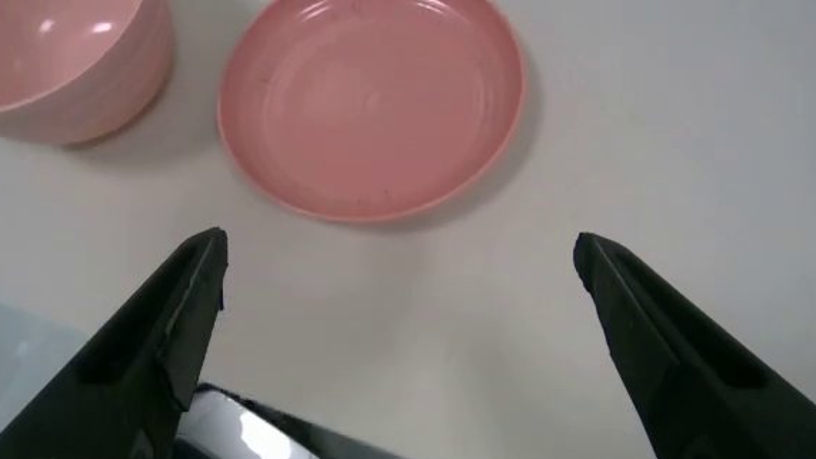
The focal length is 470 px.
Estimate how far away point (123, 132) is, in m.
0.324
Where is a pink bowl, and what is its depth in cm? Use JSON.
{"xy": [43, 70], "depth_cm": 32.3}
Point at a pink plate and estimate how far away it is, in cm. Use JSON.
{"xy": [373, 90], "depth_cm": 32.1}
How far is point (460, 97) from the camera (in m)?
0.307
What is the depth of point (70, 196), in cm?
31.0
